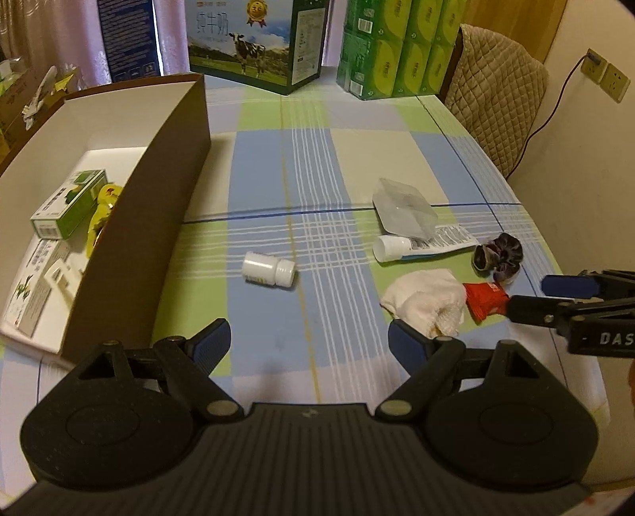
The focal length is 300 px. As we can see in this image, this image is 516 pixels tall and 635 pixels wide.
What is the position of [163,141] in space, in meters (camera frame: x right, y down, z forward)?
(-0.131, -0.099, 0.226)

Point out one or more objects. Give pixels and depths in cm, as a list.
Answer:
- tabletop (269, 158): 37.8 cm
- bottle (269, 268): 26.1 cm

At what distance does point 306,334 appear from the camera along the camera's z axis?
0.252 m

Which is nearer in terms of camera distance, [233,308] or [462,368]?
[462,368]

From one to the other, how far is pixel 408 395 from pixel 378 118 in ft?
1.610

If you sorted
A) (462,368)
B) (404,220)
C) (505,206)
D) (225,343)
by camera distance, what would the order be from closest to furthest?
1. (462,368)
2. (225,343)
3. (404,220)
4. (505,206)

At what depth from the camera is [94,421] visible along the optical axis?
4.4cm

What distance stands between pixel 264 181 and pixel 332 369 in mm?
233

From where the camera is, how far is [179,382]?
0.224 ft

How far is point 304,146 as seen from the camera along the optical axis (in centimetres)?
40.0

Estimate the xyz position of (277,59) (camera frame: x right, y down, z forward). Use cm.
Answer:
(-5.7, -32.9, 42.5)

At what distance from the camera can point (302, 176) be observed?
1.192 feet

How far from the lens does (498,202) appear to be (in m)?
0.378

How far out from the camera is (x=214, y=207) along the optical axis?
324mm

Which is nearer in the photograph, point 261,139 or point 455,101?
point 261,139

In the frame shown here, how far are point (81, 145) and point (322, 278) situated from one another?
430mm

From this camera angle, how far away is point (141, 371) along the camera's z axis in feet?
0.265

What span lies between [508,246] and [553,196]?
67.9 centimetres
